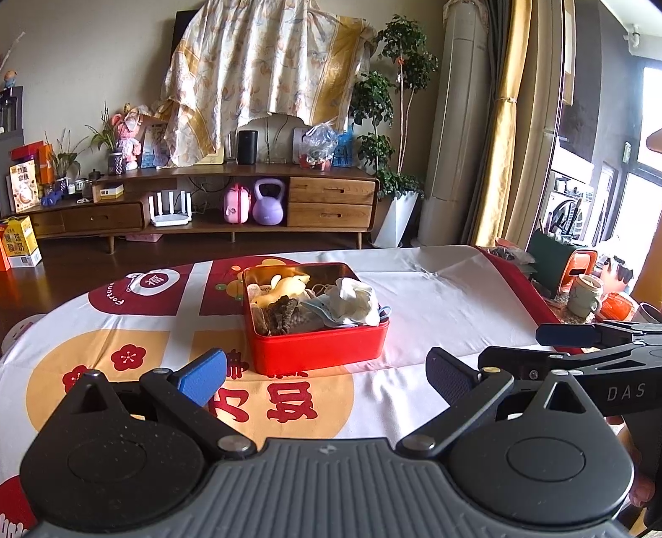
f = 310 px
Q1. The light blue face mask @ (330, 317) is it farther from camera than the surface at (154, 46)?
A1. Nope.

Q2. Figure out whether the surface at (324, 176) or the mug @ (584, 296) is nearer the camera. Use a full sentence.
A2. Of the surface at (324, 176) and the mug @ (584, 296), the one nearer the lens is the mug @ (584, 296).

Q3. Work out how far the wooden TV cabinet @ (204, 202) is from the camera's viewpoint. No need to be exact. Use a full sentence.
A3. By my estimate, the wooden TV cabinet @ (204, 202) is 6 ft from the camera.

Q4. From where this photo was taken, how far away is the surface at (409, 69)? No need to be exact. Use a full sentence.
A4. The surface at (409, 69) is at a depth of 5 ft.

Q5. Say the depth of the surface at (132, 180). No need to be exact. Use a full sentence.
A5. Along the camera's viewing axis, the surface at (132, 180) is 5 ft out.

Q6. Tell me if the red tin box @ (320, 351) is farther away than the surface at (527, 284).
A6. Nope.

